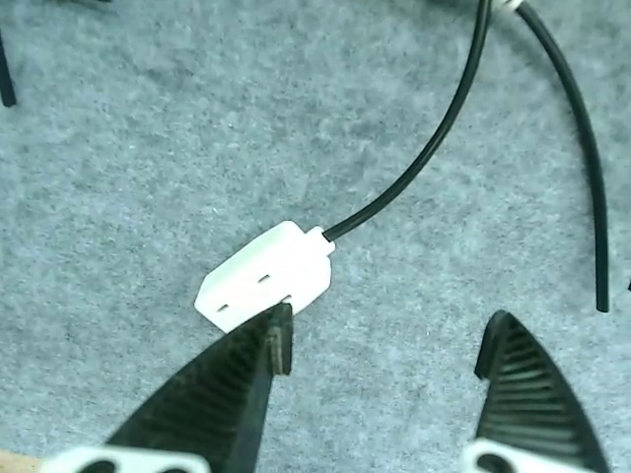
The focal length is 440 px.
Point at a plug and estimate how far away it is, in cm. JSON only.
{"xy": [283, 266], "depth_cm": 16.3}
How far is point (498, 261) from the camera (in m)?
0.184
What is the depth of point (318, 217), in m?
0.178
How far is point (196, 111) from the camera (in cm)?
16.1
